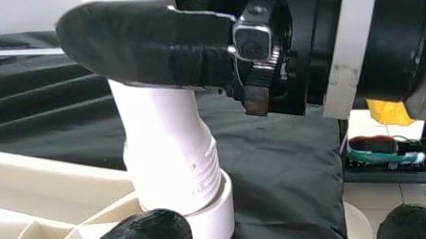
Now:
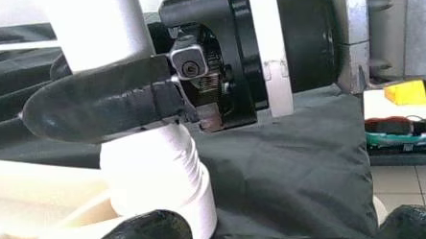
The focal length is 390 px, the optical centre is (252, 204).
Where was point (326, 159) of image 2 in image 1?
[304, 160]
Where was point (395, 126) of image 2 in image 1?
[381, 145]
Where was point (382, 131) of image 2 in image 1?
[368, 150]
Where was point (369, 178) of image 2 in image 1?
[340, 178]
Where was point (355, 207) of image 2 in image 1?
[324, 200]
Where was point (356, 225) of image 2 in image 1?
[324, 214]
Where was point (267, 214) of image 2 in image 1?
[247, 204]
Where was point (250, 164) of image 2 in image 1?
[235, 162]
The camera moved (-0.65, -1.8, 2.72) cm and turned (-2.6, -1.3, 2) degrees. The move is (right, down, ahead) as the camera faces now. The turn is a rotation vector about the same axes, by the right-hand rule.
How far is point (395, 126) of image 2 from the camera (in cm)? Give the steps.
Same point in image 1: (381, 145)
Lens distortion: small
Corrected for the turn = (381, 145) rotated by (2.6, 1.3, -2) degrees = (390, 122)
Disparity in x = 390 − 395 = -5 px, too small to triangulate
Depth ≈ 93.6 cm
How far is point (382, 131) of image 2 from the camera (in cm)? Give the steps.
Same point in image 1: (368, 150)
Lens distortion: small
Corrected for the turn = (368, 150) rotated by (2.6, 1.3, -2) degrees = (376, 127)
Disparity in x = 376 − 382 = -6 px, too small to triangulate
Depth ≈ 95.0 cm
